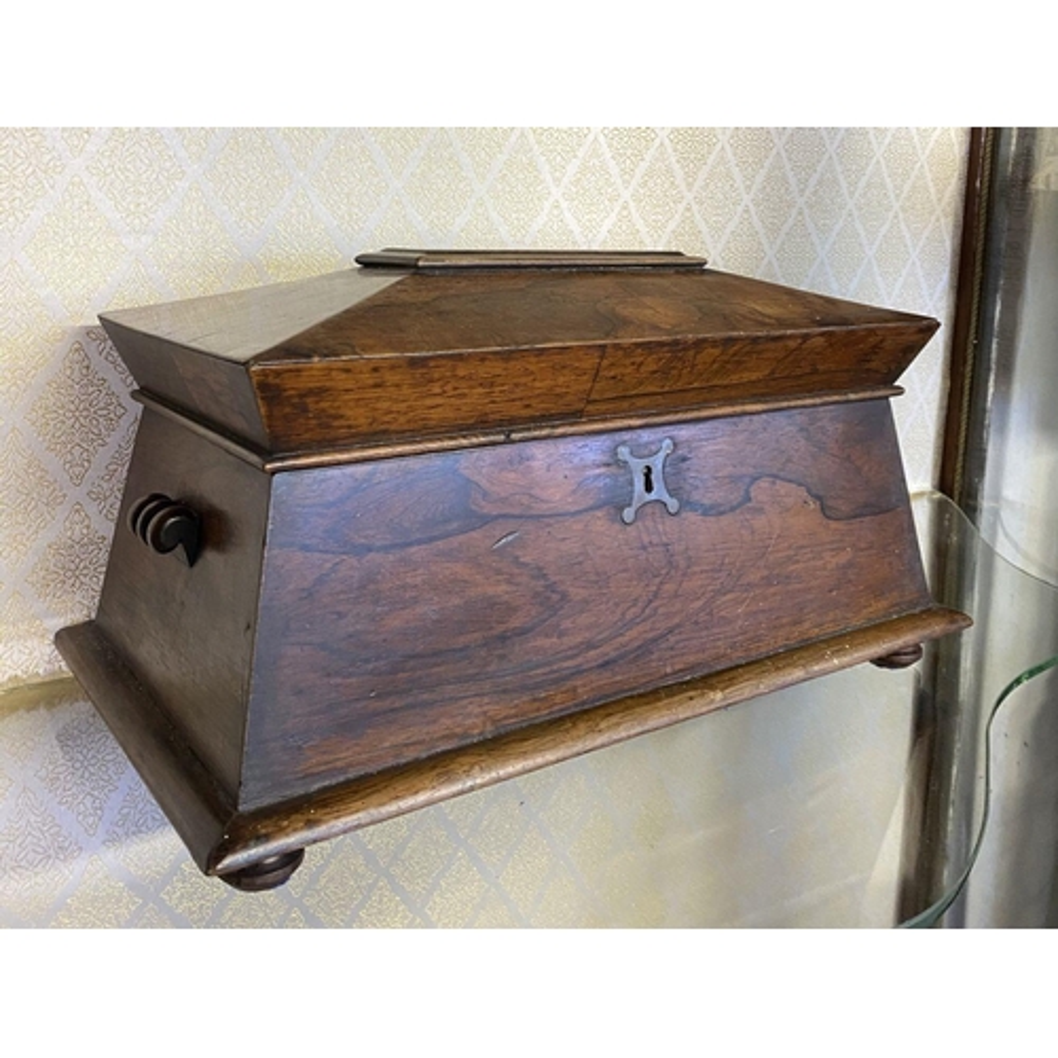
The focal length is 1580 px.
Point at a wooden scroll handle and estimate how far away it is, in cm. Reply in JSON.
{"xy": [168, 525], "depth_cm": 62.5}
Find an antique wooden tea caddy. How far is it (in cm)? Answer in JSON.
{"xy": [483, 530], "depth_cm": 63.5}
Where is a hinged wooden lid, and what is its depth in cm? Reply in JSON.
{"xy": [502, 345], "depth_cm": 60.9}
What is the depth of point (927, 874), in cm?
73.1
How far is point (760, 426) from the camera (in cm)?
71.6
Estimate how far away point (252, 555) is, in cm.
59.4
